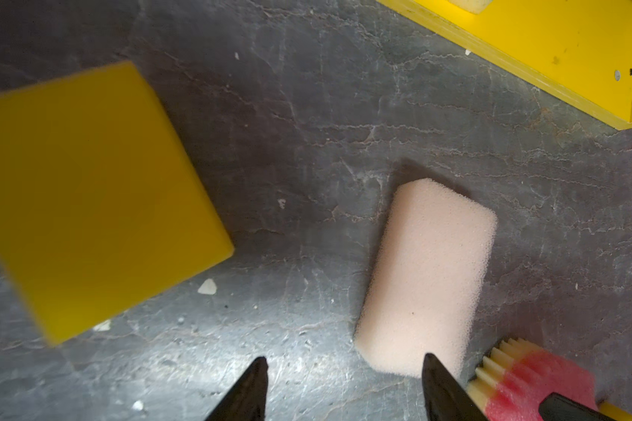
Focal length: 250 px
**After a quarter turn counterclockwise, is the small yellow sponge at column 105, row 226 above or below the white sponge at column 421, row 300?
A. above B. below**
B

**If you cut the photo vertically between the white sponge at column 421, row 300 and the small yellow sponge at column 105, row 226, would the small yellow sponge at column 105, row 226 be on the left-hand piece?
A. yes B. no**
A

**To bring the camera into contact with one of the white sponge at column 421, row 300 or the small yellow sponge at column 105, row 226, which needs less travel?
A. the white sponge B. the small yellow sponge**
B

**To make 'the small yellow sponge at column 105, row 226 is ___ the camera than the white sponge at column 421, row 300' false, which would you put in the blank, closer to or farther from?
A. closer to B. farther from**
B

